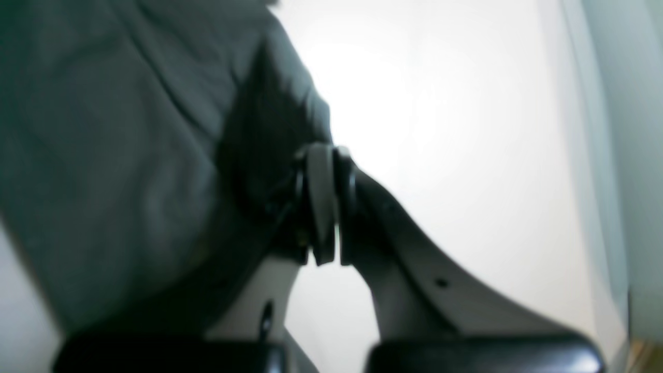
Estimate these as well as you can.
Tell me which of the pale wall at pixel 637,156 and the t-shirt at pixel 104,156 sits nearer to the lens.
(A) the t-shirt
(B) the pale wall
(A)

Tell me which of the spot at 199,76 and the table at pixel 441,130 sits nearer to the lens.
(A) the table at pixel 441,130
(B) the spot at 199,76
(B)

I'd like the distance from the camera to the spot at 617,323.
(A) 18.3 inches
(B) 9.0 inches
(A)

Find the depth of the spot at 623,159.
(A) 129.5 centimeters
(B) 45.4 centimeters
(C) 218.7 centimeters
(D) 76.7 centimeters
(B)

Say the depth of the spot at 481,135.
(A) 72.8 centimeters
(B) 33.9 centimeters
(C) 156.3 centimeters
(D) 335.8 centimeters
(B)

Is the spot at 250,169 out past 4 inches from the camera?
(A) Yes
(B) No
(A)

